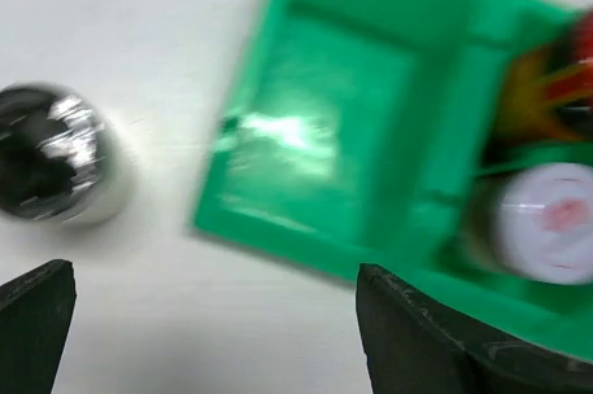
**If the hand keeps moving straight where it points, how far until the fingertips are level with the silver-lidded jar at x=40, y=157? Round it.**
0.08 metres.

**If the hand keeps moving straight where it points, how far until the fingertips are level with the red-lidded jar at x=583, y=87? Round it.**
0.10 metres.

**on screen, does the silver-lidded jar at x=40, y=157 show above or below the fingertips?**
Above.

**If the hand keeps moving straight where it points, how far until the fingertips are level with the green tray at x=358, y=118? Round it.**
0.19 metres.

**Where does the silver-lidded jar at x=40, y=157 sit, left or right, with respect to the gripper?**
Left.

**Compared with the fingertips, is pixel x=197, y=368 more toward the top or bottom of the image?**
Bottom.

